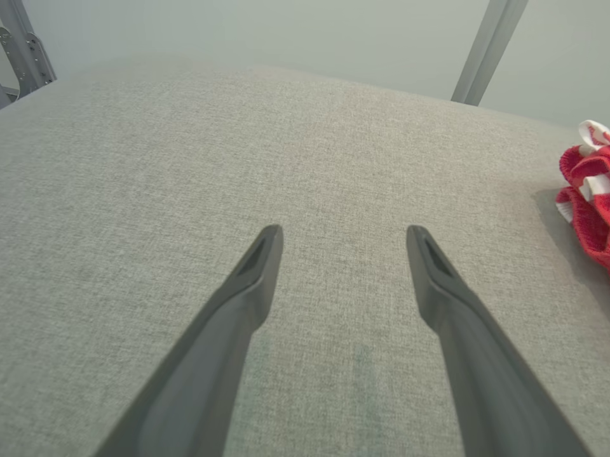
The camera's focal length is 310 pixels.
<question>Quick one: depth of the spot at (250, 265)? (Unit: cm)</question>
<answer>9.3 centimetres</answer>
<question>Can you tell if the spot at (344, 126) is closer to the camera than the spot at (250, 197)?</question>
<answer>No</answer>
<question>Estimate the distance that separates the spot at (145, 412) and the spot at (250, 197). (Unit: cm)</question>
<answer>14.4 centimetres</answer>
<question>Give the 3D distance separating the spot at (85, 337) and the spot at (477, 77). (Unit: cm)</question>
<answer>70.3 centimetres</answer>
